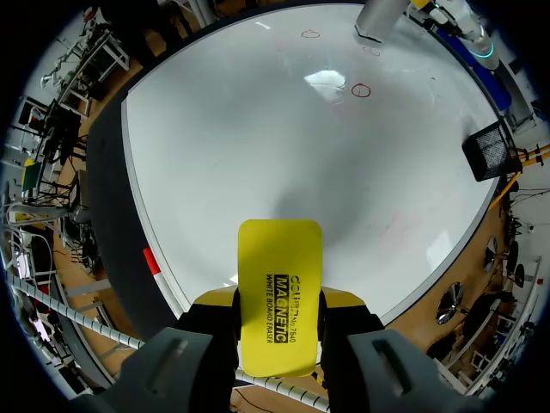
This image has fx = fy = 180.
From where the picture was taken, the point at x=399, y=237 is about 173mm away.
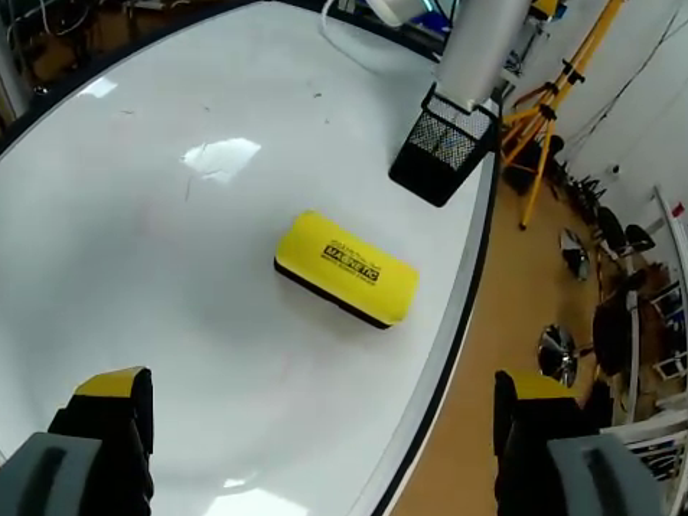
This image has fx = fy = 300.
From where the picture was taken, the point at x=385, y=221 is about 292mm away.
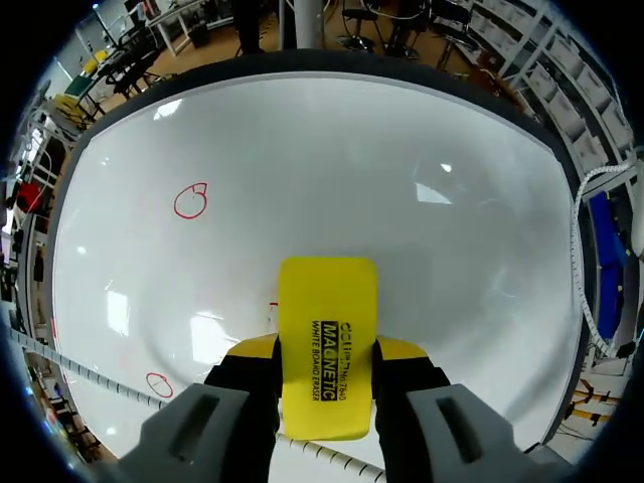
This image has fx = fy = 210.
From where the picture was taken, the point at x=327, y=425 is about 79mm away.
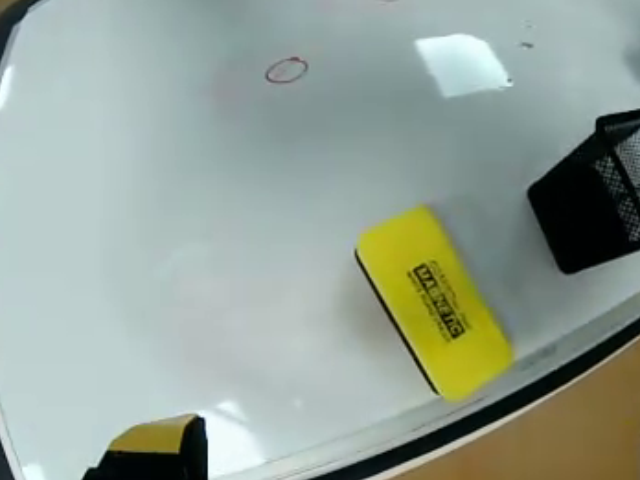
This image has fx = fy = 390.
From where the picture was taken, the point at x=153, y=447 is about 76mm away.
